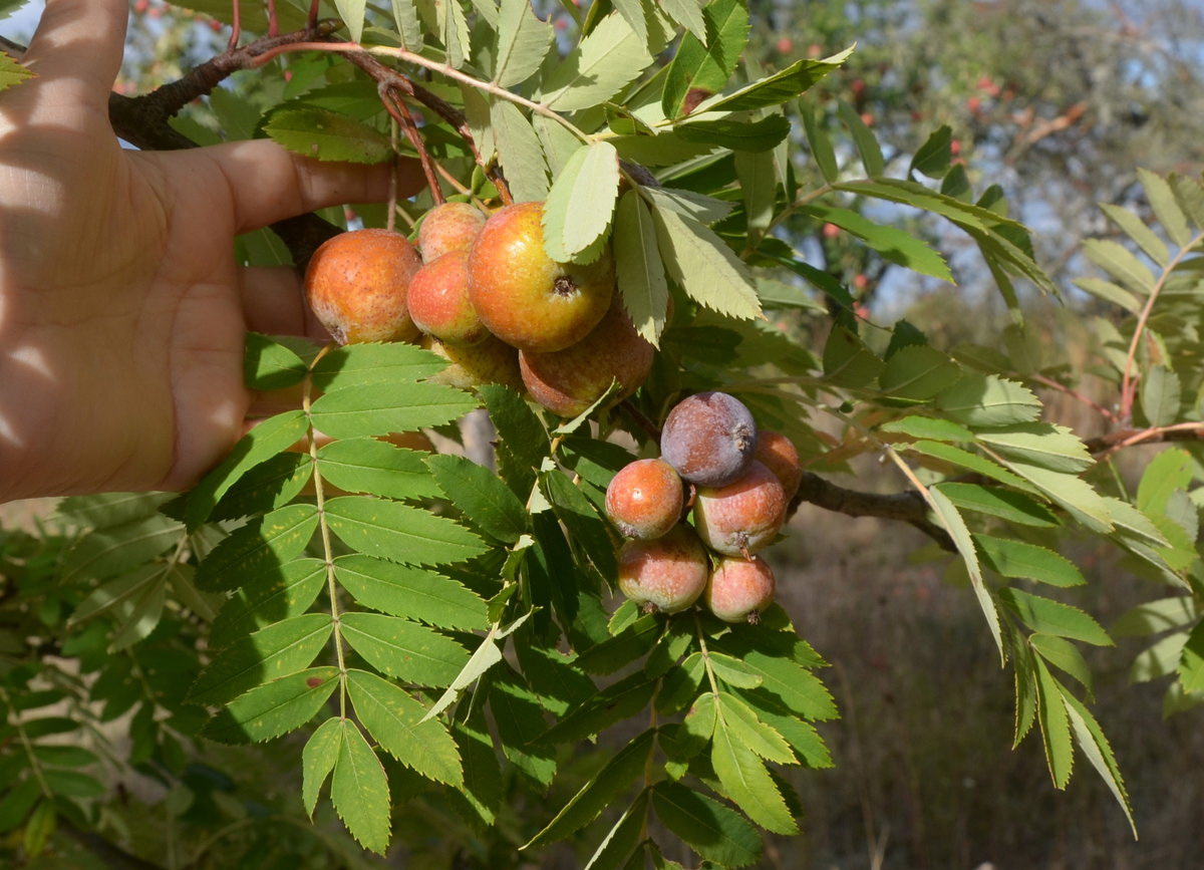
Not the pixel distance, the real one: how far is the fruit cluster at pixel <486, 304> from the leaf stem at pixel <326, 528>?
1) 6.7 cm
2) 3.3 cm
1
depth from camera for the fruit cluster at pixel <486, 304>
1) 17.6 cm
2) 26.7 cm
2
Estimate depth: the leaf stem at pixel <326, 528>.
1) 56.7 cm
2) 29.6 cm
2
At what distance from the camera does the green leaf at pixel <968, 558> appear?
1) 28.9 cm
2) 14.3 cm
1
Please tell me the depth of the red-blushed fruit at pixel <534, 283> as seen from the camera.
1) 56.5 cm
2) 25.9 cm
2
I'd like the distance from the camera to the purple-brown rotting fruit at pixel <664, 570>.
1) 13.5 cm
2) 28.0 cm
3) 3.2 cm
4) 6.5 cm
2
